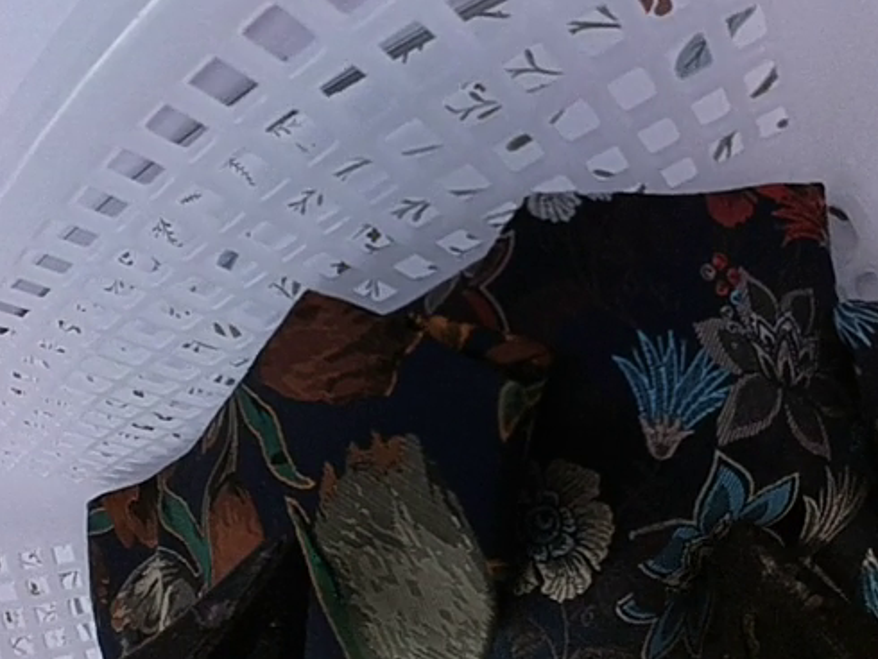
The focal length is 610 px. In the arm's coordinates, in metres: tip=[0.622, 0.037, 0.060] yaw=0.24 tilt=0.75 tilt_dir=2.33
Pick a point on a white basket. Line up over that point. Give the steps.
White basket: pixel (192, 187)
Spot straight below the gripper: (512, 562)
Offset right in the image: about -0.035 m
Offset up in the image: about 0.060 m
Image right, in the arm's axes = (cos(yaw), sin(yaw)) = (cos(0.24), sin(0.24)) = (0.971, 0.238)
Image up, in the arm's axes = (-sin(yaw), cos(yaw)) = (-0.238, 0.971)
Move = offset right * image right + offset up * image up = -0.035 * (0.971, 0.238) + 0.060 * (-0.238, 0.971) = (-0.048, 0.050) m
Target = tip + move = (0.622, 0.037) + (-0.048, 0.050) = (0.574, 0.087) m
Length of the move = sqrt((-0.048)^2 + 0.050^2) = 0.069 m
Lined up before moving (within 0.02 m)? 0.069 >= 0.02, so no
